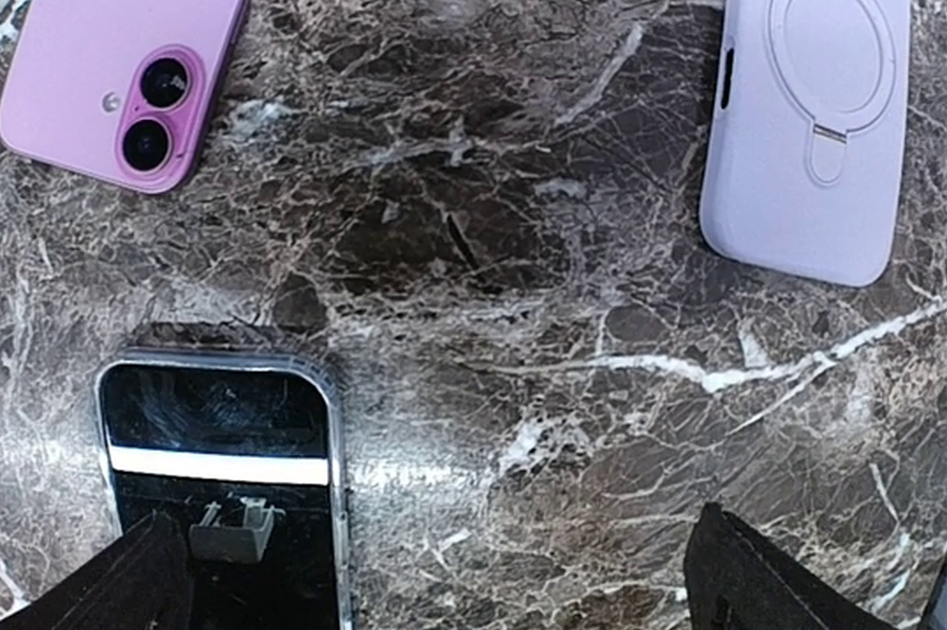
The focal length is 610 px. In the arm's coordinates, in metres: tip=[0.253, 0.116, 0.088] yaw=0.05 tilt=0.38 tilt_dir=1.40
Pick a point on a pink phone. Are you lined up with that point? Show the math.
Pink phone: at (134, 16)
Going straight down, the gripper lands at: (418, 408)
Gap right in the picture ~ -0.081 m
Gap up in the picture ~ 0.114 m
Picture right, in the arm's axes = (cos(yaw), sin(yaw)) = (cos(0.05), sin(0.05)) = (0.999, 0.050)
Picture up, in the arm's axes = (-sin(yaw), cos(yaw)) = (-0.050, 0.999)
Move = gap right * picture right + gap up * picture up = -0.081 * (0.999, 0.050) + 0.114 * (-0.050, 0.999) = (-0.087, 0.110) m
Target = tip + move = (0.253, 0.116) + (-0.087, 0.110) = (0.166, 0.226) m
Distance to move = sqrt((-0.087)**2 + 0.110**2) = 0.140 m
Lined up (within 0.02 m)? 0.140 >= 0.02, so no
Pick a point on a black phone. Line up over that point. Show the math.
Black phone: at (220, 439)
Going straight down, the gripper lands at: (418, 408)
Gap right in the picture ~ -0.057 m
Gap up in the picture ~ -0.006 m
Picture right, in the arm's axes = (cos(yaw), sin(yaw)) = (cos(0.05), sin(0.05)) = (0.999, 0.050)
Picture up, in the arm's axes = (-sin(yaw), cos(yaw)) = (-0.050, 0.999)
Move = gap right * picture right + gap up * picture up = -0.057 * (0.999, 0.050) + (-0.006) * (-0.050, 0.999) = (-0.057, -0.009) m
Target = tip + move = (0.253, 0.116) + (-0.057, -0.009) = (0.196, 0.107) m
Distance to move = sqrt((-0.057)**2 + (-0.009)**2) = 0.058 m
Lined up to begin with (within 0.02 m)? 0.058 >= 0.02, so no
